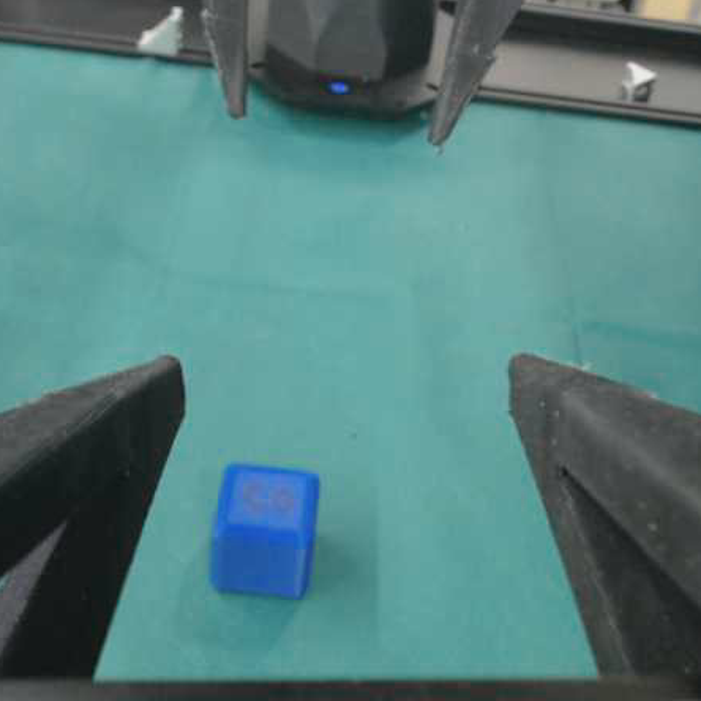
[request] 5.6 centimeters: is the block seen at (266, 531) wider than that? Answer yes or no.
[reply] no
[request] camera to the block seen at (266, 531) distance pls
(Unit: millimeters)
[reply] Maybe 399 millimeters.
